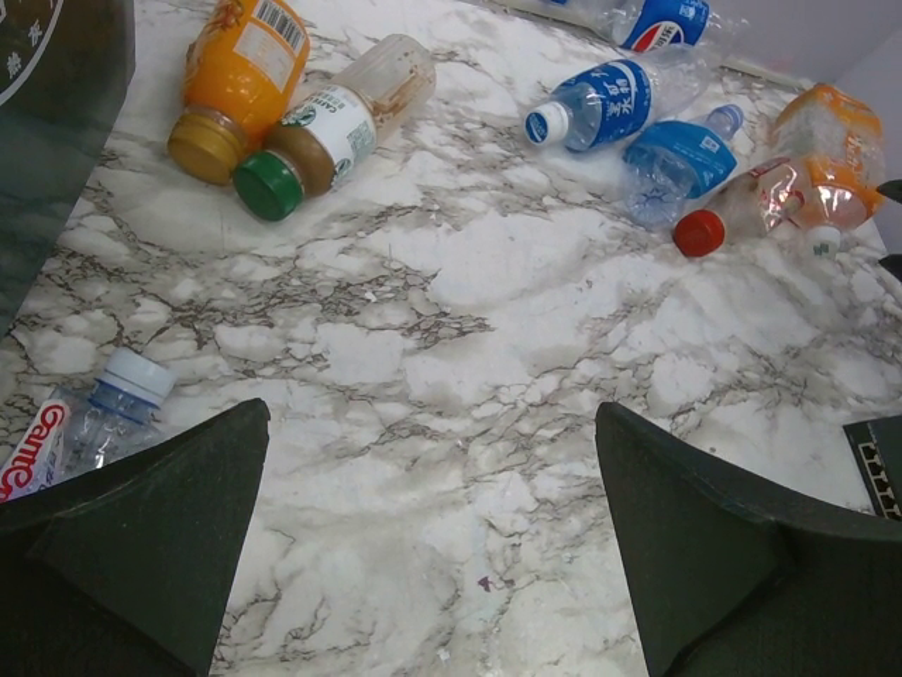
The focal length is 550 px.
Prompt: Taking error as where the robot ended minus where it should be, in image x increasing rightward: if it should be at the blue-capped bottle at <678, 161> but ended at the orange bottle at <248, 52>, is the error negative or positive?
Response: negative

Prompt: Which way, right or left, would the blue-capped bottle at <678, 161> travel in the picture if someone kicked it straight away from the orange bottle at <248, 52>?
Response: right

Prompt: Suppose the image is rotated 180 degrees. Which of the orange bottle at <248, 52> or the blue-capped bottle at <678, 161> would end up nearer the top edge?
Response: the blue-capped bottle

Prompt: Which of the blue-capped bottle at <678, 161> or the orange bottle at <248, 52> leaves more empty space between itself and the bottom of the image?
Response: the orange bottle

